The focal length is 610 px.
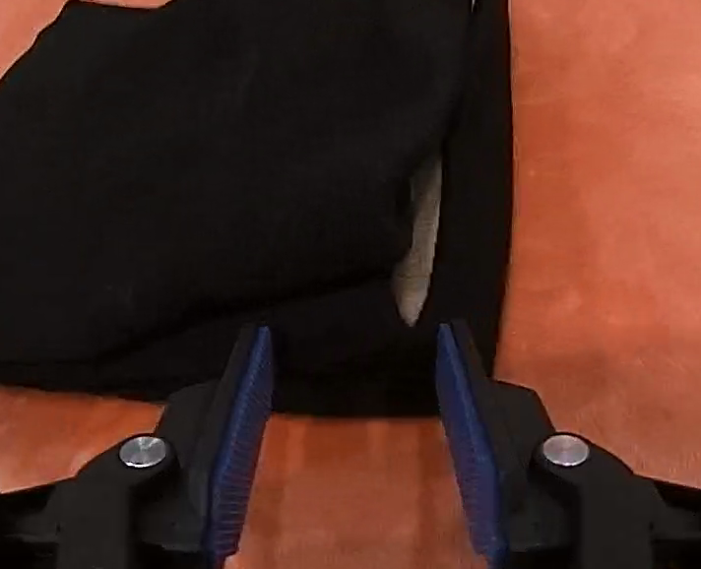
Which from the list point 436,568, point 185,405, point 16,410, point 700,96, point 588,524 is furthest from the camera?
point 16,410

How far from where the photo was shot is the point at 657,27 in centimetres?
18.5

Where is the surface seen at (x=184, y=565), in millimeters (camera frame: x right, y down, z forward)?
(-21, 37, 70)

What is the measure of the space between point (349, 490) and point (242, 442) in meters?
0.072

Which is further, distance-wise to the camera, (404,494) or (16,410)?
(16,410)

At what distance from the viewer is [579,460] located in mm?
78

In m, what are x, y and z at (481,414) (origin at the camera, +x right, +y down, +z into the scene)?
(0.020, 0.021, 0.092)

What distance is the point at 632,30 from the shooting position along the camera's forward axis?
190 millimetres

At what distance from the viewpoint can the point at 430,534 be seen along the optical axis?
14.1 cm

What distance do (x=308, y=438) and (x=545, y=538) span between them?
0.105 m

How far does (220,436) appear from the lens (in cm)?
8.8

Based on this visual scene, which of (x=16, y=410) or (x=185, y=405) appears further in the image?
(x=16, y=410)

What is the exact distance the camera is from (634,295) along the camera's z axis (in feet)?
0.483

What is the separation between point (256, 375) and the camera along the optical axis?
107 mm

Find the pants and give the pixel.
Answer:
[206, 169]

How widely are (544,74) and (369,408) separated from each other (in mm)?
129

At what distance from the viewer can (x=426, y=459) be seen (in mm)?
152

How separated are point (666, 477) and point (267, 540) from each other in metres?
0.103
